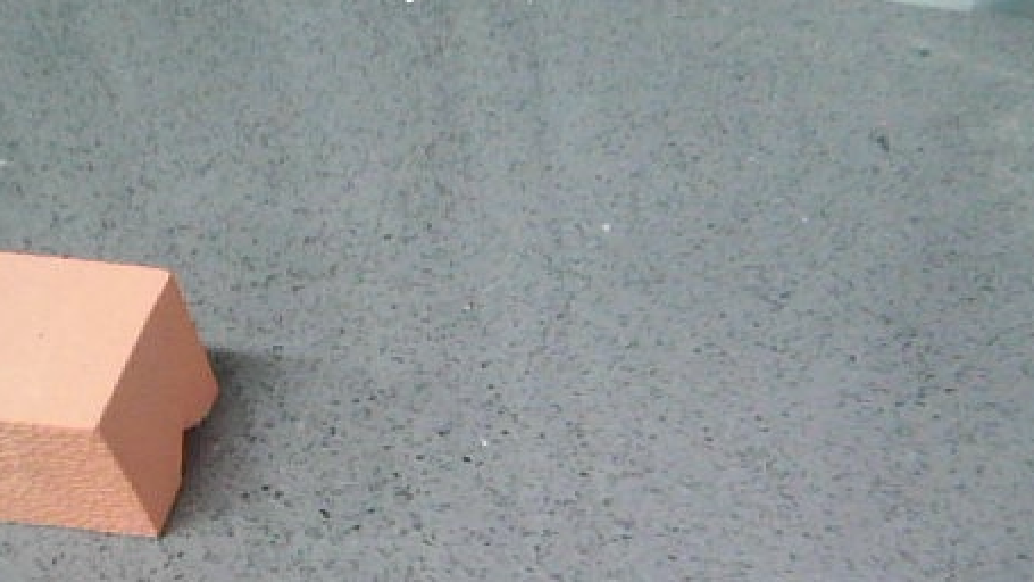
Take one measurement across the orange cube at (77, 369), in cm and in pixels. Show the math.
True span ≈ 8.1 cm
Endpoints: (61, 524), (89, 262)
Span in pixels = √((89 - 61)² + (524 - 262)²) = 263 px
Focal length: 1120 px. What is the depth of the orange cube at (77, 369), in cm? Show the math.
Depth = focal length × true span / span in pixels = 1120 × 8.1 / 263 = 34.5 cm
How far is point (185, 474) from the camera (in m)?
0.373
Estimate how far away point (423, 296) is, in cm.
43.0
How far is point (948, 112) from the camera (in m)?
0.527
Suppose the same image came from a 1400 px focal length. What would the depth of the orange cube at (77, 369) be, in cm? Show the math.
Depth = focal length × true span / span in pixels = 1400 × 8.1 / 263 = 43.1 cm
